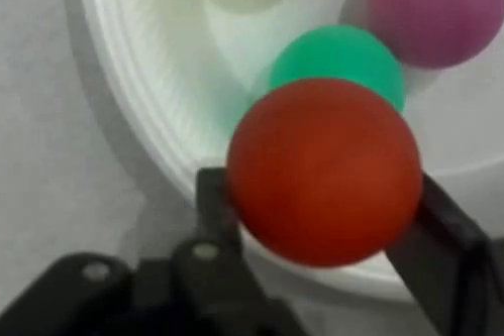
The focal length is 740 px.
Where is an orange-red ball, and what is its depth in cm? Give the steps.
Location: (323, 155)
Endpoints: (226, 173), (421, 173)
Span in the image = 421 - 226 = 195 px
Physical span: about 3.9 cm
Depth = focal length * physical span / span in the image = 740 * 3.9 / 195 = 14.8 cm
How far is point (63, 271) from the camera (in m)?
0.119
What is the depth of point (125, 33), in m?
0.209
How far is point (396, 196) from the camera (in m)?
0.143
